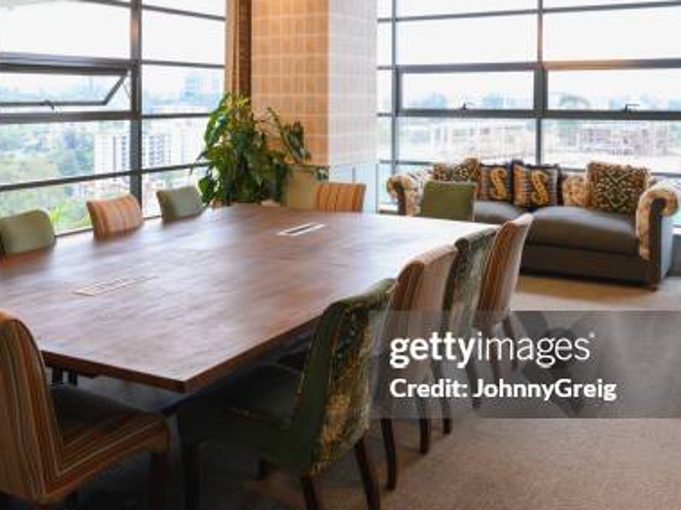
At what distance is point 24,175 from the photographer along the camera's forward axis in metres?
6.09

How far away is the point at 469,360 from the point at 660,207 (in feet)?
9.89

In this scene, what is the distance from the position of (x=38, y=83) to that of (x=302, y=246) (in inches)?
114

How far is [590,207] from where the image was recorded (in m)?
7.48

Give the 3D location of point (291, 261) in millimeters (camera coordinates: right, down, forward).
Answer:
(-210, 27, 3918)

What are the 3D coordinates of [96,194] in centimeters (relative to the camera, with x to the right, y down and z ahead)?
(-185, -46, 678)

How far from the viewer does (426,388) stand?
3827mm

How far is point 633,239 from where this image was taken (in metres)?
6.70

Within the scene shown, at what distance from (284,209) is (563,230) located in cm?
239

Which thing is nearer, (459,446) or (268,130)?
(459,446)

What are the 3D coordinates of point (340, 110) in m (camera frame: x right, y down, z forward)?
(0.00, -1.25, 7.88)

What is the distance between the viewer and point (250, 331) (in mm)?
2776

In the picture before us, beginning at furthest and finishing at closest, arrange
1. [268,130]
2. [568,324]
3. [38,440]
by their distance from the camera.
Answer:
[268,130] → [568,324] → [38,440]

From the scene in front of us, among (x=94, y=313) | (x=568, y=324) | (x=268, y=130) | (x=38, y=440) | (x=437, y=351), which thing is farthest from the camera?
(x=268, y=130)

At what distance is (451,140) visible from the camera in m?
8.58

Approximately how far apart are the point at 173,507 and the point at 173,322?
0.71 metres

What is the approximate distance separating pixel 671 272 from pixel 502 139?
1.90 metres

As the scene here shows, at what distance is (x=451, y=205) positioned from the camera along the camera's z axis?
5.78 metres

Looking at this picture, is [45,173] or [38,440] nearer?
[38,440]

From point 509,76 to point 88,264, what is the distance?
5.42 metres

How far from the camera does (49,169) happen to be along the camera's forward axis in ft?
20.6

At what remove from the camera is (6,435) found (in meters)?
2.37

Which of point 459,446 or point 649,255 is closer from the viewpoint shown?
point 459,446
